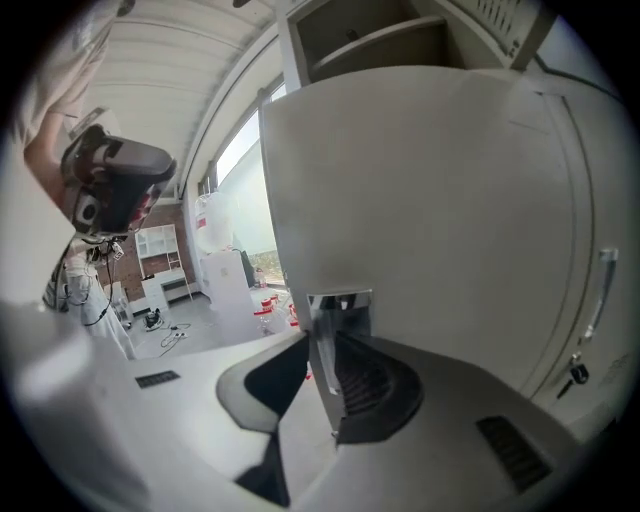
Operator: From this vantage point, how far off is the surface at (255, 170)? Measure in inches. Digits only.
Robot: 56.6
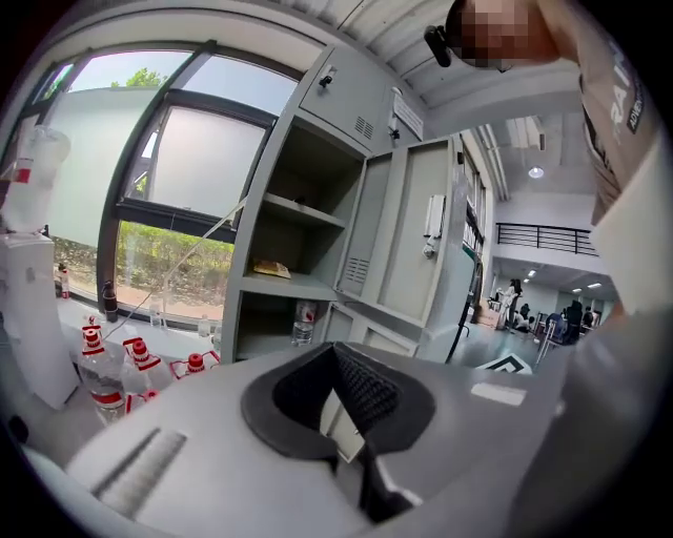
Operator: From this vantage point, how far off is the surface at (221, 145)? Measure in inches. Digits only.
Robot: 29.9
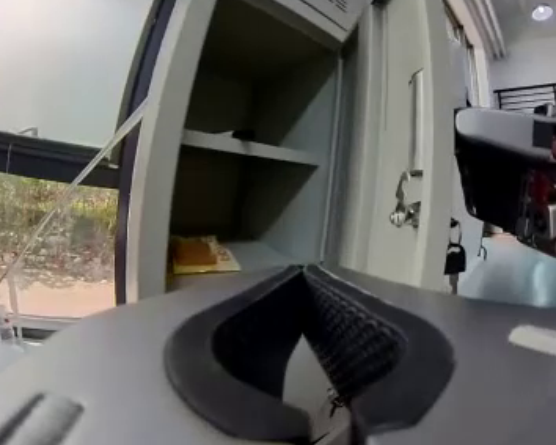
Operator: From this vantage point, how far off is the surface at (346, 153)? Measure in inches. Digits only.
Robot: 14.5
